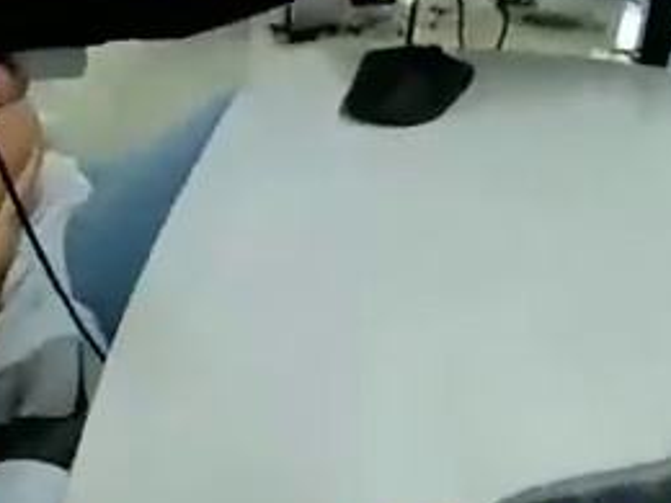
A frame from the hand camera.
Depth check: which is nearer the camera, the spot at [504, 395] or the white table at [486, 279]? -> the spot at [504, 395]
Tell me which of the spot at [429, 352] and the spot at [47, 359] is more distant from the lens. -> the spot at [47, 359]
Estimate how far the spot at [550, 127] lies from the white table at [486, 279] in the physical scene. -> 15.6 cm
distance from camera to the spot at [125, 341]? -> 17.9 cm
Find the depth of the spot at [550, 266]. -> 19.5 cm
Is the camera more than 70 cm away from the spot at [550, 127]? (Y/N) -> N
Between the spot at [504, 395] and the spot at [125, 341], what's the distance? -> 12.7 cm
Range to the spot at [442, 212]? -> 23.0 cm
